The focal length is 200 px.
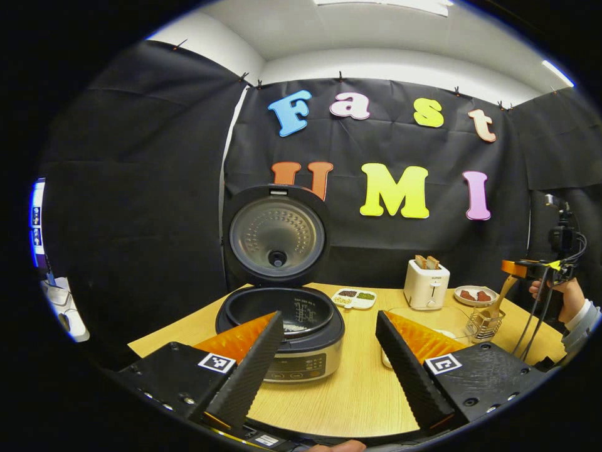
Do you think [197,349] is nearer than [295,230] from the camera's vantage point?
Yes

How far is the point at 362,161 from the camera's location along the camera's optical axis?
0.88 meters

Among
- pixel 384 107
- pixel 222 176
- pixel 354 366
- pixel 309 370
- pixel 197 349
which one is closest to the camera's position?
pixel 197 349

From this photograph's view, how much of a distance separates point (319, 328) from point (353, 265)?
659mm

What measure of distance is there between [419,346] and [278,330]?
100 millimetres

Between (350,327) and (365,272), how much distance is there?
0.44m

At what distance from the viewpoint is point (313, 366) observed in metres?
0.22

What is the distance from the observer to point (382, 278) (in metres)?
0.85

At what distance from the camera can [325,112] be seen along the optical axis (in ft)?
3.02

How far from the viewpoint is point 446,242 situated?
75.5 centimetres

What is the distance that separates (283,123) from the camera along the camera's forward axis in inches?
38.35

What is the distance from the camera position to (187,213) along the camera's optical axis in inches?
34.63

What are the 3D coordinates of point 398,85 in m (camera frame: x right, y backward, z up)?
(0.502, -0.774, 0.931)

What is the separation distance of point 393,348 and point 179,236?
99.7 cm

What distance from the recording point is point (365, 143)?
0.87 m

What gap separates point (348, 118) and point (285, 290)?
967 millimetres

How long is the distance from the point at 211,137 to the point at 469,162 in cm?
136.8

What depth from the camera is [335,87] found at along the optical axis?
0.90m

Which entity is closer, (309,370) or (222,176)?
(309,370)

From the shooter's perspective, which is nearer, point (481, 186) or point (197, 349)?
point (197, 349)

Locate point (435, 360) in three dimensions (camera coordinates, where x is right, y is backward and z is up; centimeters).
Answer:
(5.6, -5.4, -7.0)

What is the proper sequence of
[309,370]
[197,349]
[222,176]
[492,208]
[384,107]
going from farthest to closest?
[222,176]
[384,107]
[492,208]
[309,370]
[197,349]

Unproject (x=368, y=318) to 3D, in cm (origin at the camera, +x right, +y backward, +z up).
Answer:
(19.1, -51.9, -31.9)
